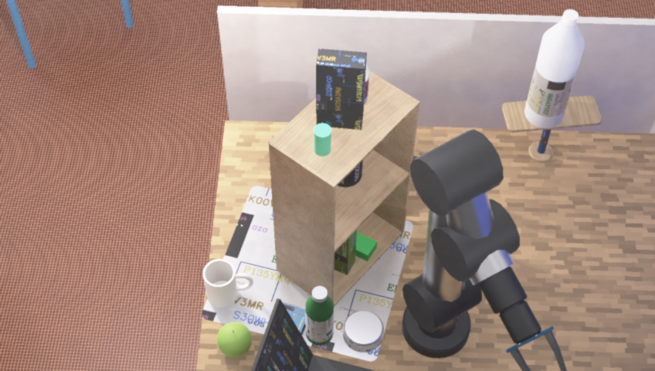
Camera-to-box at (340, 88) range, in meters?
around 1.86 m

Kindly provide the distance between the mug at (222, 283) and the bottle at (554, 72). In meters, please.
around 0.84 m

What distance is there between the cylinder at (322, 140) and the box at (340, 88), in meters?
around 0.10 m

How far from the camera would you say the point at (180, 173) is, in meters?
around 3.42 m

Which has the larger depth value, the cylinder at (322, 140) or the bottle at (554, 72)?
the bottle

